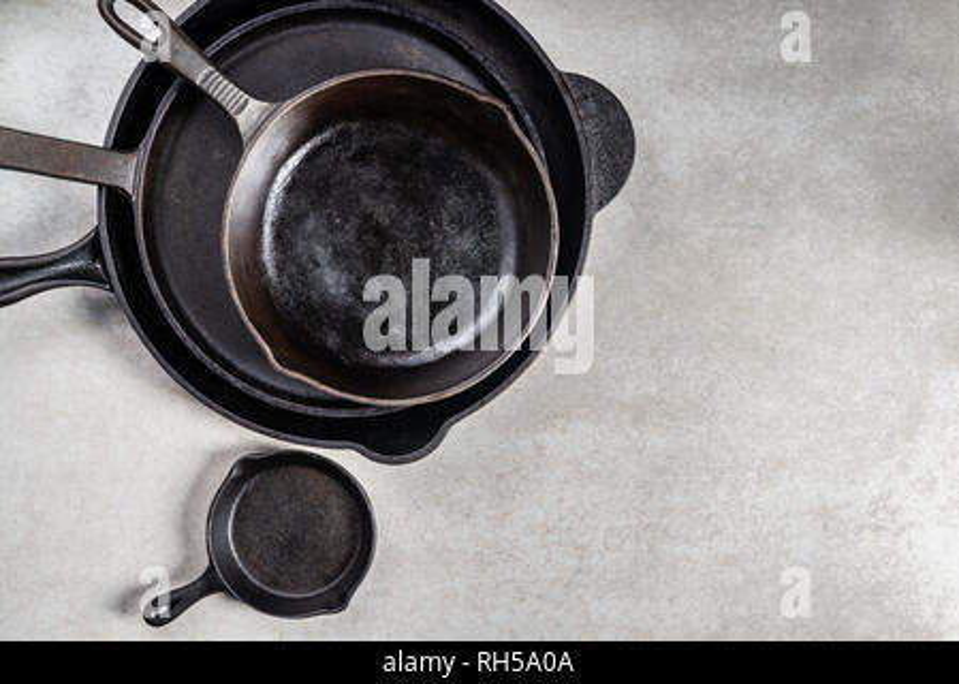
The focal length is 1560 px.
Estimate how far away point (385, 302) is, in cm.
100.6
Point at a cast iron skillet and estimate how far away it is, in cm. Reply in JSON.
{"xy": [283, 539], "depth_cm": 109.0}
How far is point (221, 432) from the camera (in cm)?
110.3
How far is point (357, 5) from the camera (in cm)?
98.4
